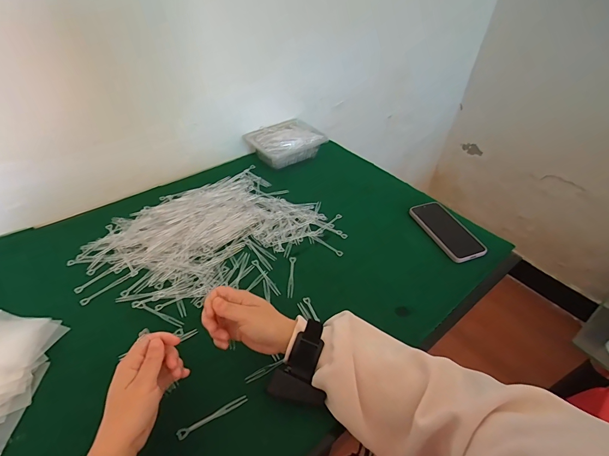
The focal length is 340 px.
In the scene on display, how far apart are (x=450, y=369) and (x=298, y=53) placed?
0.787m

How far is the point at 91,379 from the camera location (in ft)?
1.437

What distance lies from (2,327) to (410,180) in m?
1.505

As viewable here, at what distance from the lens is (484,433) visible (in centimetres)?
32.5

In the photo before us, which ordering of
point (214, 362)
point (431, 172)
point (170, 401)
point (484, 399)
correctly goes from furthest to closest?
1. point (431, 172)
2. point (214, 362)
3. point (170, 401)
4. point (484, 399)

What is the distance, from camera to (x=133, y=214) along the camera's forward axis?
2.167ft

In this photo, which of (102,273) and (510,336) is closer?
(102,273)

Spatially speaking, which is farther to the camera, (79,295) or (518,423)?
(79,295)

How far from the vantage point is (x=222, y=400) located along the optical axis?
0.496 meters

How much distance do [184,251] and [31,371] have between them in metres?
0.257

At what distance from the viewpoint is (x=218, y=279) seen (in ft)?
1.860

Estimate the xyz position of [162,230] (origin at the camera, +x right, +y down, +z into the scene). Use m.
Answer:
(-0.263, 0.005, 0.622)

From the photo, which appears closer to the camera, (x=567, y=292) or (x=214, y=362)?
(x=214, y=362)

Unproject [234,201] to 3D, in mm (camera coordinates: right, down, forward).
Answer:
(-142, -55, 684)

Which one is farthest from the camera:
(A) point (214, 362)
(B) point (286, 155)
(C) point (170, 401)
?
(B) point (286, 155)

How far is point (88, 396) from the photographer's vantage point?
42.3cm

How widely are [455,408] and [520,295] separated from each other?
53.23 inches

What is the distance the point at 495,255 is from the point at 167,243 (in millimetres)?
606

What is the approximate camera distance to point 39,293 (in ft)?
1.722

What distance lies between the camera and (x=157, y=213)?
2.138 ft

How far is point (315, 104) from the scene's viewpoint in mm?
994

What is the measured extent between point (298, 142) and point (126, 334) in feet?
1.740

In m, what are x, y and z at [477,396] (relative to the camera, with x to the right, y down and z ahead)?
(0.191, 0.186, 0.372)
